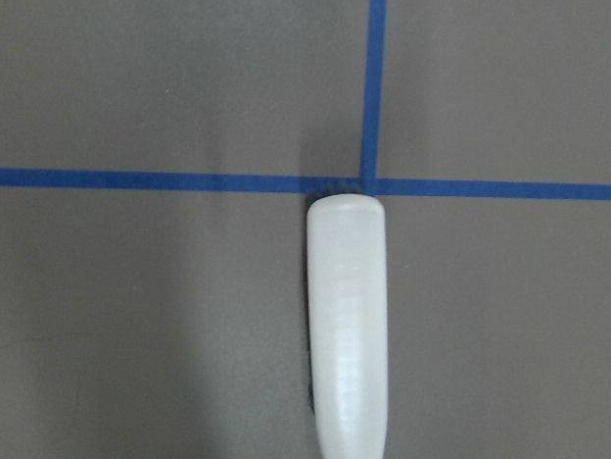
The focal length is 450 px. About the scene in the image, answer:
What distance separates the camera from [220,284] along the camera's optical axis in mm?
268

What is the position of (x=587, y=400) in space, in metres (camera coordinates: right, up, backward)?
(0.190, -0.115, -0.303)

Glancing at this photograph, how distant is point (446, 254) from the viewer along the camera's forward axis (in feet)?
0.92

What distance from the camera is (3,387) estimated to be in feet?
0.87

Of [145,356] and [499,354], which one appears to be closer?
[145,356]

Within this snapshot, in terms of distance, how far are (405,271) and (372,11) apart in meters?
0.15

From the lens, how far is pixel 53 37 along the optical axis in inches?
9.46

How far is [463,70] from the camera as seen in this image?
0.865ft

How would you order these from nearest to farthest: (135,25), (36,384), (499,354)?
(135,25) → (36,384) → (499,354)

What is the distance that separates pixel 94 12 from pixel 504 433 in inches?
14.01

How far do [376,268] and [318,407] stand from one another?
77 millimetres

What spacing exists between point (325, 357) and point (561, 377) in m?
0.18

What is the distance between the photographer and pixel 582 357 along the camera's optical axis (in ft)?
0.98

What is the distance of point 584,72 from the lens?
271 mm

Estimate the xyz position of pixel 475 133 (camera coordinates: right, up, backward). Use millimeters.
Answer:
(101, 57, -270)

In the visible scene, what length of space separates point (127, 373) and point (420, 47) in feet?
0.84

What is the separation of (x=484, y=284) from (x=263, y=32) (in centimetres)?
20.0

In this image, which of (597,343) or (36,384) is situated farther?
(597,343)

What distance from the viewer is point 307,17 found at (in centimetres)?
25.1

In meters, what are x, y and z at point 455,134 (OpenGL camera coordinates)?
(0.089, 0.056, -0.269)

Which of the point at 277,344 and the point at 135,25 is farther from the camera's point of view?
the point at 277,344

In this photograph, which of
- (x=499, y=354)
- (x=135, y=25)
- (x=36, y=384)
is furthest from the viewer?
(x=499, y=354)

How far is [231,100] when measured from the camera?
254 millimetres
